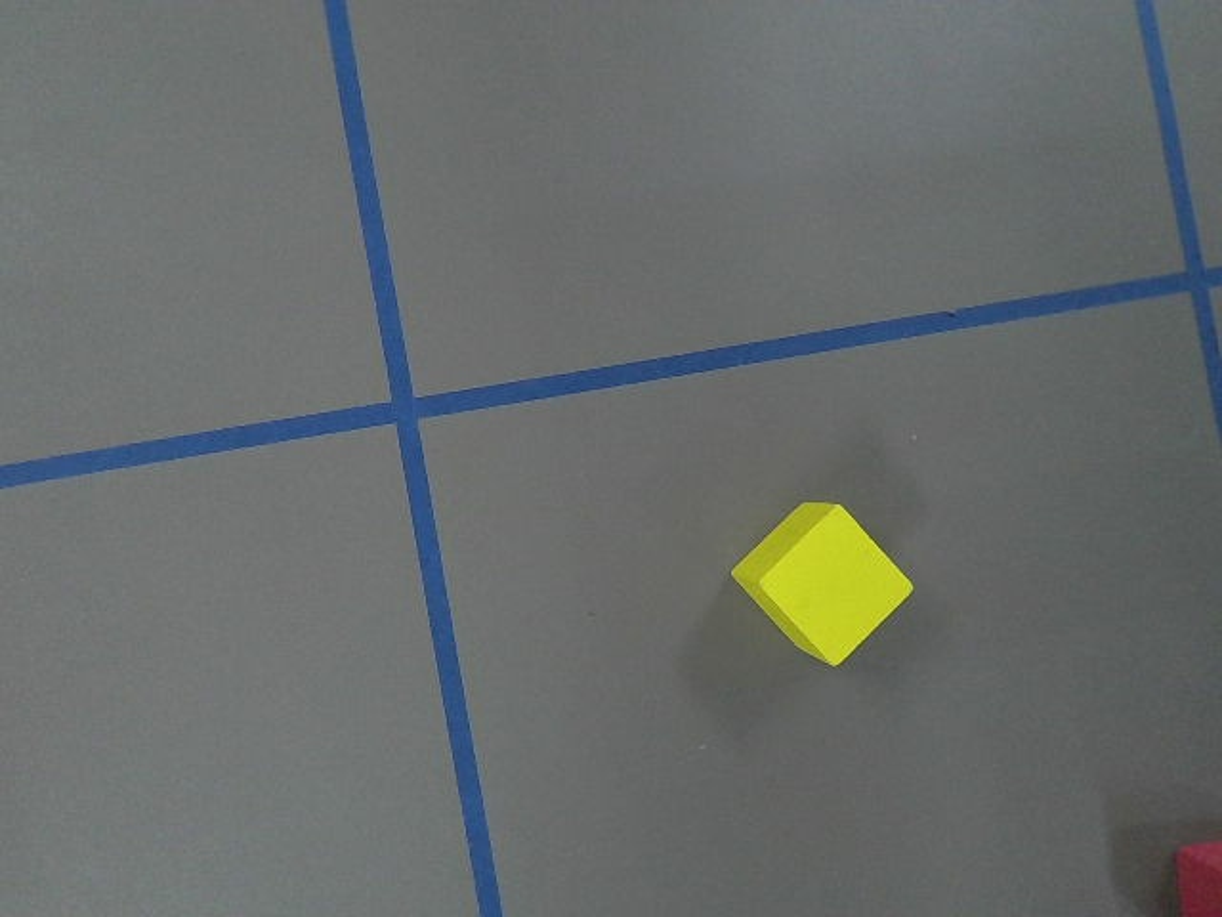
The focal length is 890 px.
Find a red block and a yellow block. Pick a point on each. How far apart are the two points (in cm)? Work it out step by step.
Red block: pixel (1198, 864), depth ≈ 42.6 cm
Yellow block: pixel (821, 577), depth ≈ 37.5 cm
Gap across the image ≈ 24.4 cm
Depth gap = 42.6 - 37.5 = 5.1 cm
Total distance = √(gap across the image² + depth gap²) = √(24.4² + 5.1²) = 24.9 cm
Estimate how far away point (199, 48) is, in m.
0.405
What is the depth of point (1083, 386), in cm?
44.2
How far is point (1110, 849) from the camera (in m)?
0.437
